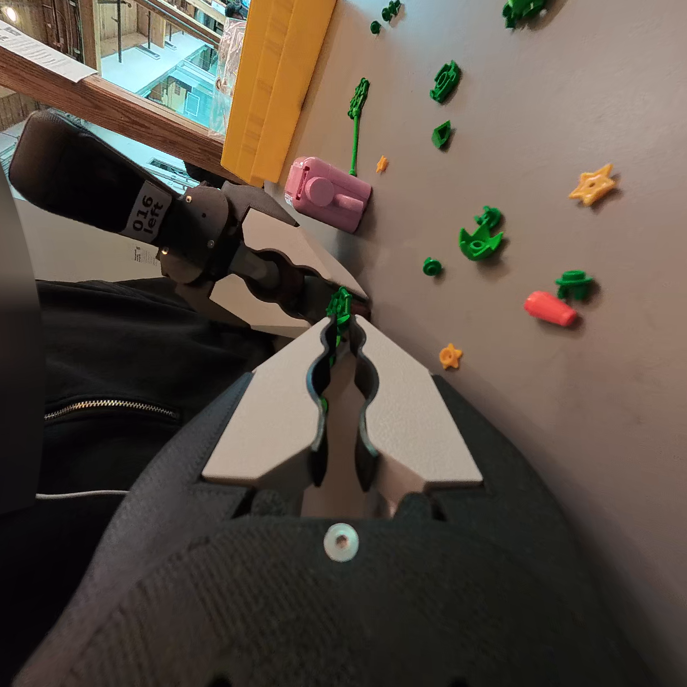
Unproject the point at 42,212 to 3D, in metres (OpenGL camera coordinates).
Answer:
(-3.048, 1.328, -2.918)

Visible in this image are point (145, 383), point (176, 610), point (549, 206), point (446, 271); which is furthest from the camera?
point (145, 383)

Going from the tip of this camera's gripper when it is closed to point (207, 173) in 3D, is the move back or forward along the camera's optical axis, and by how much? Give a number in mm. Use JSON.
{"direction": "forward", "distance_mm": 1836}

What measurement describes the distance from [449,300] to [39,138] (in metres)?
0.20

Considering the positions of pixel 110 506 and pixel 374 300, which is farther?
pixel 110 506

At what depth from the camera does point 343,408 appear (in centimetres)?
18.2

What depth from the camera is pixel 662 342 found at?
0.06 meters

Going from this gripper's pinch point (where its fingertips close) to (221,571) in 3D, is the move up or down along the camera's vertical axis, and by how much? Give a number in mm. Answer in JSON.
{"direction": "down", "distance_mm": 51}

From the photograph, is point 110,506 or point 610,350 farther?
point 110,506

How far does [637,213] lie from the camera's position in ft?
0.23

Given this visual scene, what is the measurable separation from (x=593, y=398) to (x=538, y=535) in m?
0.04

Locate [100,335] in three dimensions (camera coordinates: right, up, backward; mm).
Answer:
(-257, 9, -304)

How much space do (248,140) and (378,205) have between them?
43.5 centimetres

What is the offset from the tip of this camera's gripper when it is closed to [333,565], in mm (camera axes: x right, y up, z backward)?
(-2, -51, 105)

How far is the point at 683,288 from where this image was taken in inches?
2.44

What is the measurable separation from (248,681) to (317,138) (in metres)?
0.44

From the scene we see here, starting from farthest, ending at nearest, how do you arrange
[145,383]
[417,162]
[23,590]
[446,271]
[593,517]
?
[145,383]
[23,590]
[417,162]
[446,271]
[593,517]

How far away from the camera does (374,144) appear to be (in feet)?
0.69

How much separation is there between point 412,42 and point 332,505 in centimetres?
29.7

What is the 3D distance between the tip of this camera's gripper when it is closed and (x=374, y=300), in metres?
0.03

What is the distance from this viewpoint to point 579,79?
0.09m

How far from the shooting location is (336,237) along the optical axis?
244 millimetres

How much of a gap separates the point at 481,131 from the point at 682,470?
0.431ft

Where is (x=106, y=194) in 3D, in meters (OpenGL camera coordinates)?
(-0.133, 0.084, -0.162)

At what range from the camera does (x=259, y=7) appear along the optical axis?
1.240ft

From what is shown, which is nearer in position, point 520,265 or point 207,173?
point 520,265

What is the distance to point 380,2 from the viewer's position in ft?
0.82
